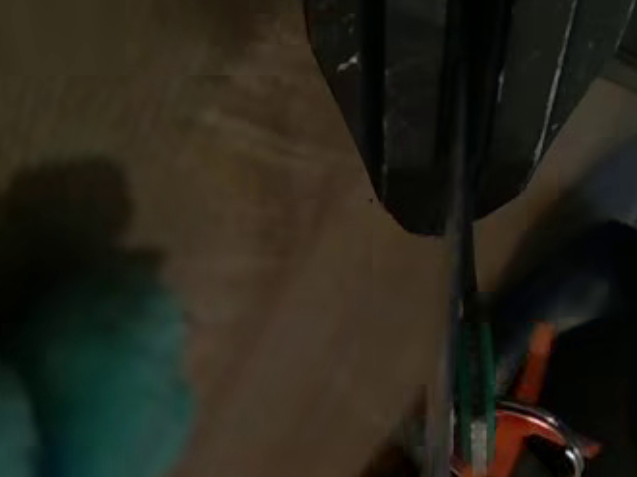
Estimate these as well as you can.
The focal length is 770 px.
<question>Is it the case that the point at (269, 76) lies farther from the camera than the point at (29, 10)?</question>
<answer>yes</answer>
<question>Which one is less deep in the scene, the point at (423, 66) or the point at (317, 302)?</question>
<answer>the point at (423, 66)</answer>
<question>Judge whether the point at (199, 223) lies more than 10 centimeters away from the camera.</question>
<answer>yes</answer>
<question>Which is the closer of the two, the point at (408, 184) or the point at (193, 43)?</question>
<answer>the point at (408, 184)</answer>
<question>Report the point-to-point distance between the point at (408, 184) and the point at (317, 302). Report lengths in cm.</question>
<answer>14.0 centimeters</answer>
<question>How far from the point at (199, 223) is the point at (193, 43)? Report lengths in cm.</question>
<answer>4.4 centimeters</answer>
